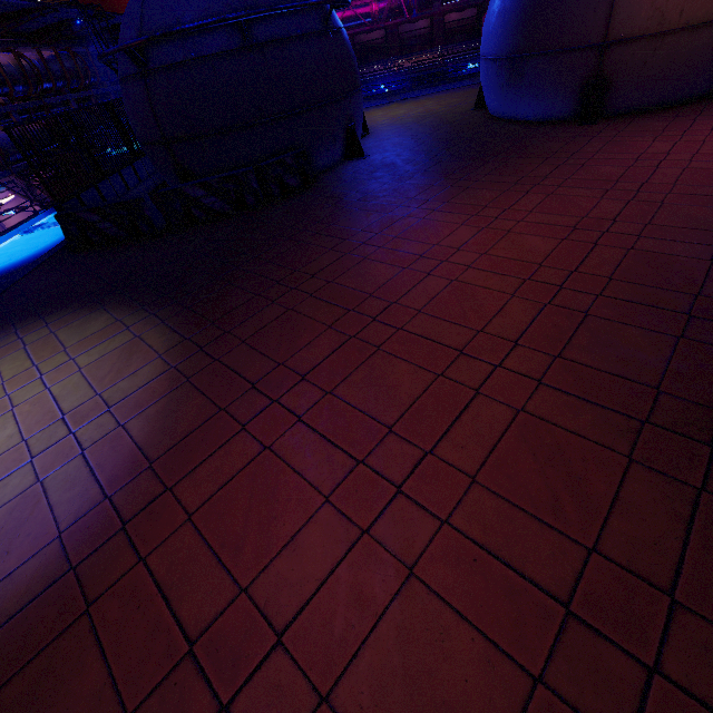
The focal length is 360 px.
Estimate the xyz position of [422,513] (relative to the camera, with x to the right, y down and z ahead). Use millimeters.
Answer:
(528, 1247, 2840)

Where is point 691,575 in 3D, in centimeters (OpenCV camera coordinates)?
(212, 139, 226)

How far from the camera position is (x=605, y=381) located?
347 cm

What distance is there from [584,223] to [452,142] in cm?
700

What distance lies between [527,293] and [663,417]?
7.10 ft

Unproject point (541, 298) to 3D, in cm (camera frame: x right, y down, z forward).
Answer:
(240, -76, 461)

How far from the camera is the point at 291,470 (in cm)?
334

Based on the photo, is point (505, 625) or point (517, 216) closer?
point (505, 625)

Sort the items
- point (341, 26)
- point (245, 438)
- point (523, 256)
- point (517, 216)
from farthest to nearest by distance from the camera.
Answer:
point (341, 26) > point (517, 216) > point (523, 256) > point (245, 438)

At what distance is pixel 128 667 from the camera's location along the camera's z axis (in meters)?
2.42

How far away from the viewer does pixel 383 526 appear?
2.82 metres

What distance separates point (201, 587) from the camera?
8.91 ft

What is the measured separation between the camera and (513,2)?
33.3 feet

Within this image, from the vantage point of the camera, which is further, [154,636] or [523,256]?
[523,256]

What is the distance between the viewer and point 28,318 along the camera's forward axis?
22.7 feet

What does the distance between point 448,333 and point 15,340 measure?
7426 mm

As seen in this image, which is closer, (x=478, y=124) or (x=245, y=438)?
(x=245, y=438)

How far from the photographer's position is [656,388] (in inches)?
130

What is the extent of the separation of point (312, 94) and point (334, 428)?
1004cm

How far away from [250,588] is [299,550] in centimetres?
42

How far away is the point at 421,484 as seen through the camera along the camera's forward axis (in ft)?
9.91

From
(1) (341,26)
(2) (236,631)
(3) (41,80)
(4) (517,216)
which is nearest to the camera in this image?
(2) (236,631)

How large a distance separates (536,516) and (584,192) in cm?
664
